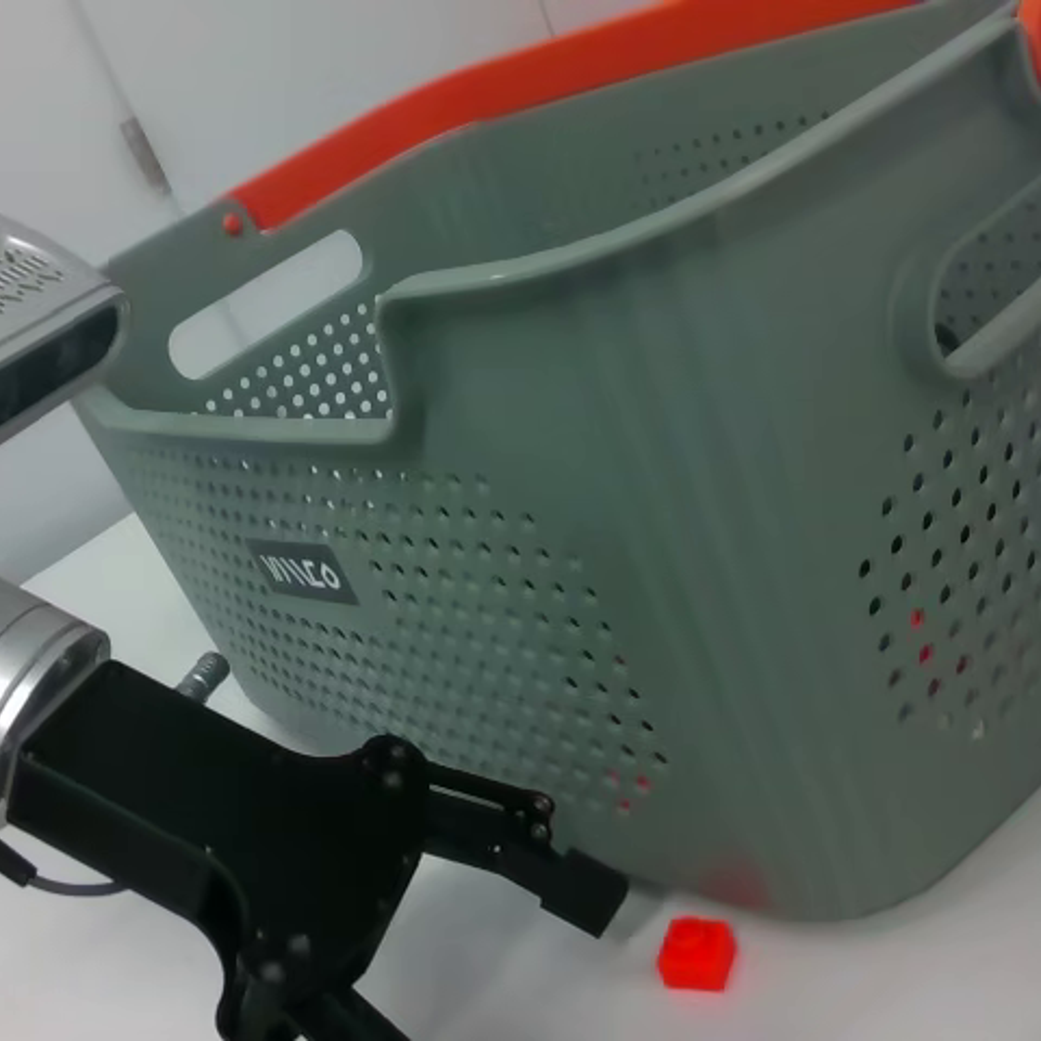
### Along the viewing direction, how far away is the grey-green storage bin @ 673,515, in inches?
11.2

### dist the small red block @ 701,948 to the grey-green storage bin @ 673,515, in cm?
12.9

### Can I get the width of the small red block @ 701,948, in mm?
18

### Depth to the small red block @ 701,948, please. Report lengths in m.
0.344

